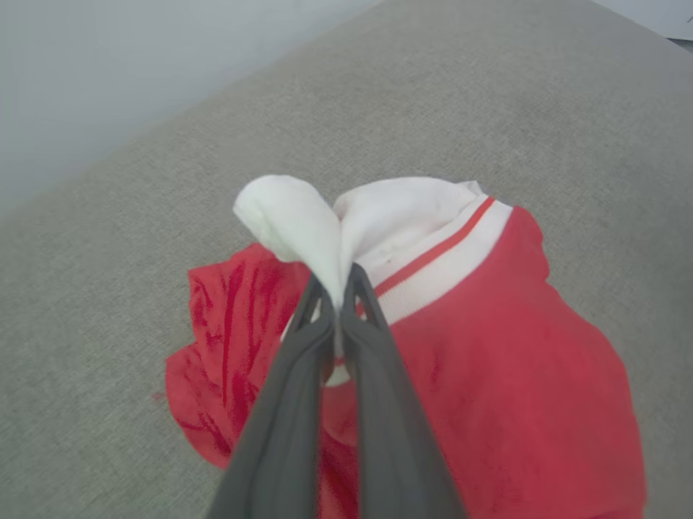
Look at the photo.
> Find the depth of the point at column 686, row 236. Measure in centimeters. Leave out the unit.
24.8
> Find the distance between the point at column 0, row 109 and the camera. Measure in centimeters. Leave out the unit.
31.8
> Pick the nearer of the point at column 119, row 241 and the point at column 600, row 86.
point at column 119, row 241
> So how far away from us is the point at column 182, row 365 in this picture? Measure in centimeters. Leave out the unit.
18.8
> Estimate the camera's range to the point at column 93, row 151. Measure in centimeters. Leave out the unit.
40.6
